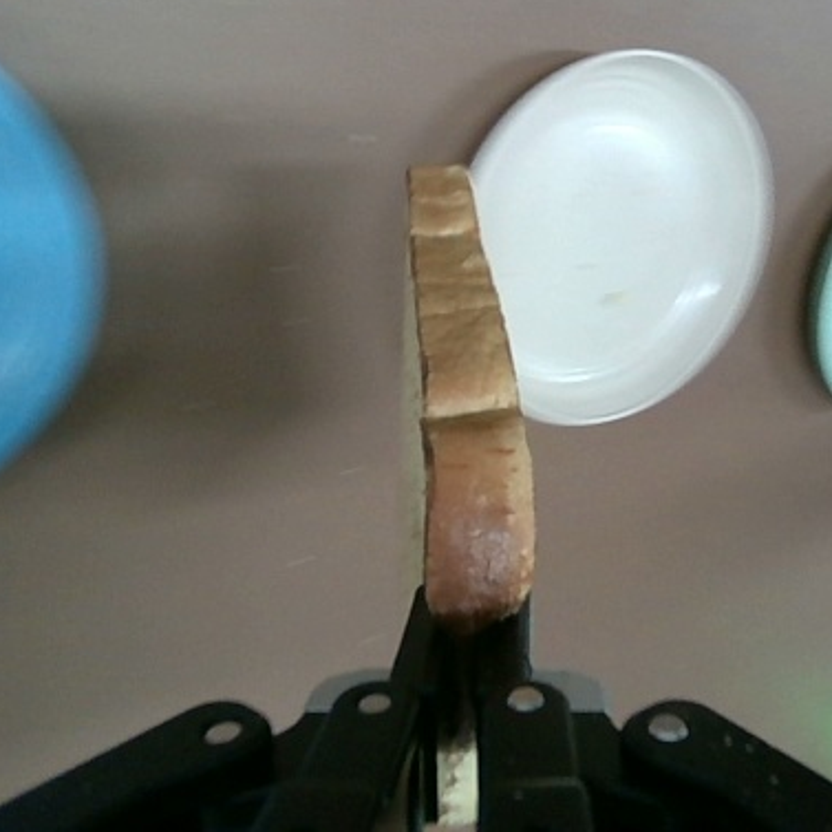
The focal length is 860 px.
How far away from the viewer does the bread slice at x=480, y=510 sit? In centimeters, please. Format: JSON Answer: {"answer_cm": 13.4}
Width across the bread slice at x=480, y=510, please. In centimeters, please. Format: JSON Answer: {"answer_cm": 1.8}
